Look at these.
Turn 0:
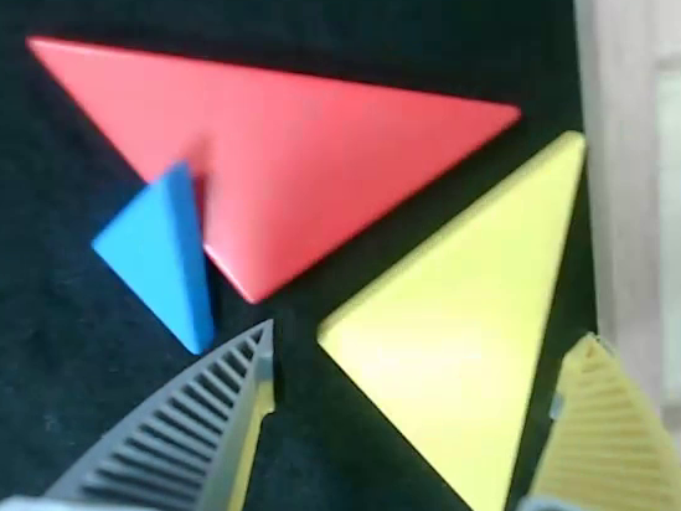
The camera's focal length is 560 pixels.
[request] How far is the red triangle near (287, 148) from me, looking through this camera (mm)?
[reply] approximately 113 millimeters
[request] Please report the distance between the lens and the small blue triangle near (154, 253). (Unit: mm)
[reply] approximately 114 millimeters
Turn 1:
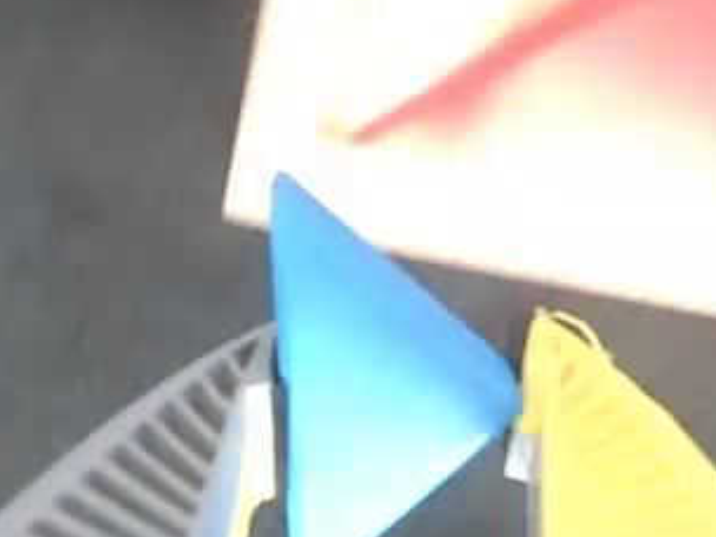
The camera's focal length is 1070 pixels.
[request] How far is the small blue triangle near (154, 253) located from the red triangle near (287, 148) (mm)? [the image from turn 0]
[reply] approximately 35 millimeters
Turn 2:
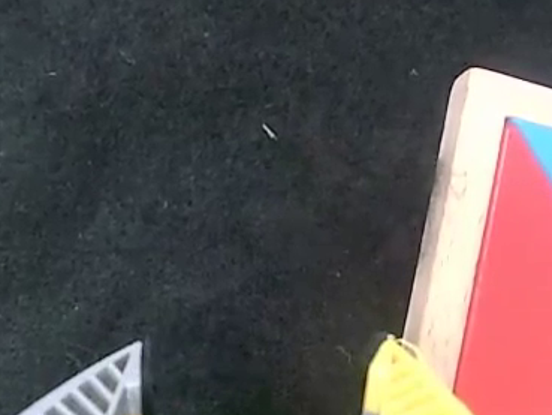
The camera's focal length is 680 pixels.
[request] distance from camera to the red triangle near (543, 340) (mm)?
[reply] approximately 159 millimeters
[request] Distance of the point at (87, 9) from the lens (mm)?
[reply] approximately 159 millimeters
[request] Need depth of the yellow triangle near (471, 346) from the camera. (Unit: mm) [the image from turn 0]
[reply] approximately 128 millimeters
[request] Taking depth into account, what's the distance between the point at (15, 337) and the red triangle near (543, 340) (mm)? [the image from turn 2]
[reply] approximately 116 millimeters
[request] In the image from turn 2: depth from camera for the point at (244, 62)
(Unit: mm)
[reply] approximately 165 millimeters
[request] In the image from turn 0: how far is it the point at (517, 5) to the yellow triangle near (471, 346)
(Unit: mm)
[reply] approximately 70 millimeters
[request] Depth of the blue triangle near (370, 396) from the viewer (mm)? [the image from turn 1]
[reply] approximately 123 millimeters
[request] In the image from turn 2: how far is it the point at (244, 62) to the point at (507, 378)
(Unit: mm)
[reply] approximately 93 millimeters
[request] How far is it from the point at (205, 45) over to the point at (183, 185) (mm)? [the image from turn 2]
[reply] approximately 34 millimeters
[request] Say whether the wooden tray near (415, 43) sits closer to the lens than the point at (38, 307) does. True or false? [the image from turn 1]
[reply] true
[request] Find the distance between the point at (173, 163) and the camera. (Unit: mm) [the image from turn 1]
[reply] approximately 153 millimeters
